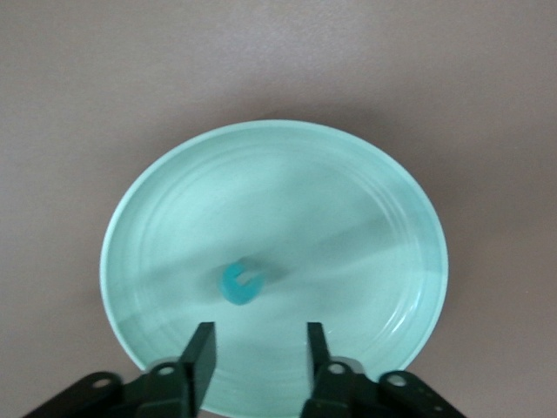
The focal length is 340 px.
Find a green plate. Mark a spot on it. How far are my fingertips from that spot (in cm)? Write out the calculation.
Where the fingertips would meet: pixel (259, 340), depth ≈ 16.4 cm
Green plate: pixel (383, 227), depth ≈ 19.6 cm
Ahead = object depth − fingertip depth = 19.6 − 16.4 = 3.2 cm
Right of the fingertips ≈ 7.0 cm
Down from the fingertips ≈ -5.4 cm
Straight-line distance = √(ahead² + right² + down²) = √(3.2² + 7.0² + (-5.4)²) = 9.4 cm
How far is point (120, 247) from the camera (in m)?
0.19
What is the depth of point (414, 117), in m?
0.19
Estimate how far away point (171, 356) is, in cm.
21.8
